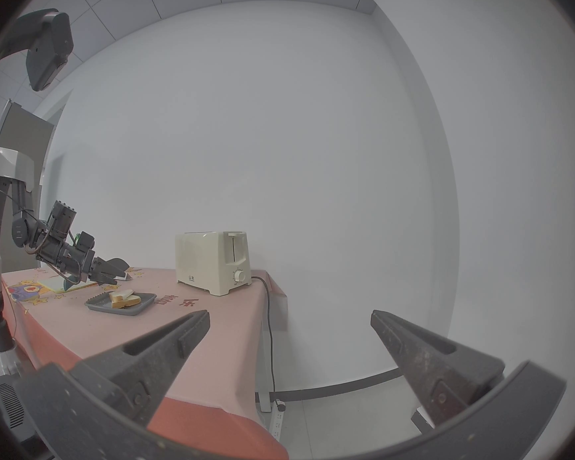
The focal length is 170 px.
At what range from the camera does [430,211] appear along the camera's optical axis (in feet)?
2.518

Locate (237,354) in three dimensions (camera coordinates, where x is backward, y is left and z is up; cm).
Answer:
(-19.5, 6.6, -16.6)

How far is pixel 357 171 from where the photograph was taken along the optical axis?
743 millimetres

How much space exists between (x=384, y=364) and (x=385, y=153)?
1156 mm

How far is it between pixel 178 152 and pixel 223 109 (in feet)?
0.988

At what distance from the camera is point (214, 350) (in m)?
0.196

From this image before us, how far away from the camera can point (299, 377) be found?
2.356ft

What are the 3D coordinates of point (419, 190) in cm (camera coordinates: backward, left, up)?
(-76.5, -70.2, 20.8)

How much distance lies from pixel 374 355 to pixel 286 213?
88.5 centimetres

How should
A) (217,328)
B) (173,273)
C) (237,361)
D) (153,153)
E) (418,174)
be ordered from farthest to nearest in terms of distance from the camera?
(418,174) → (153,153) → (173,273) → (217,328) → (237,361)

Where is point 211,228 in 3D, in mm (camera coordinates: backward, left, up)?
(-698, 323, 6)

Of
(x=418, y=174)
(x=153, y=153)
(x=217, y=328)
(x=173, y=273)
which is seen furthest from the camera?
(x=418, y=174)

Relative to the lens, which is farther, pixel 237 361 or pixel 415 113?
pixel 415 113

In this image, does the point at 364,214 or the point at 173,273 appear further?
the point at 364,214

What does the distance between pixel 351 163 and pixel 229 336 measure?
79.6 cm

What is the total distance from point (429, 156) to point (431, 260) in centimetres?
59.5

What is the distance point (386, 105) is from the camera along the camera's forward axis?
0.763 m

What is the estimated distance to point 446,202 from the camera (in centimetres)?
77.2

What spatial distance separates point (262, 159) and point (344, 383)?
1.227m

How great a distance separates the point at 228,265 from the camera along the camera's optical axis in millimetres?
422

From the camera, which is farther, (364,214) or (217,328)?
(364,214)

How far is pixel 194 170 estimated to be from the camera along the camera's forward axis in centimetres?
70.0

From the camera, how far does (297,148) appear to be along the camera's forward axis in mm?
725
